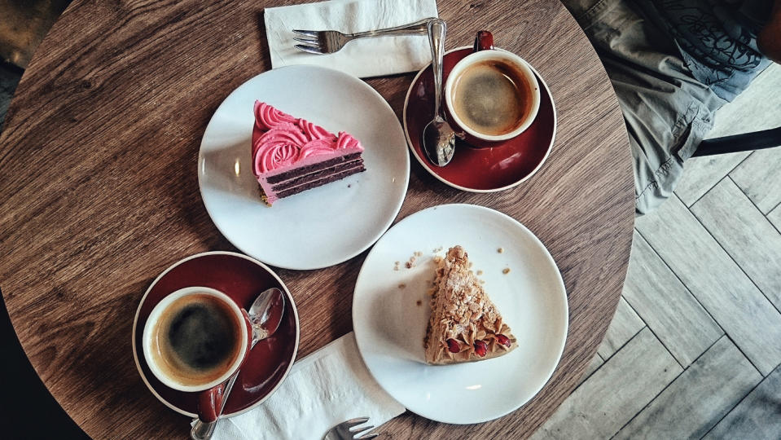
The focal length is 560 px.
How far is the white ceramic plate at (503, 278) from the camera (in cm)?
52.4
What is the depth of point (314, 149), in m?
0.517
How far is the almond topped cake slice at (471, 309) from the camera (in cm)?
50.9
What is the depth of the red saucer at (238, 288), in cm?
49.5
